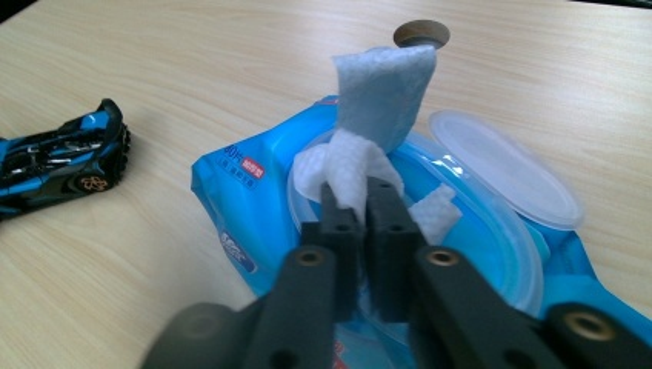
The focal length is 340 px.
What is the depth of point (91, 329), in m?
0.199
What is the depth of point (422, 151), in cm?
15.8
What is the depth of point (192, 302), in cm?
19.8
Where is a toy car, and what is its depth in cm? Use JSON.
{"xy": [62, 165], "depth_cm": 24.3}
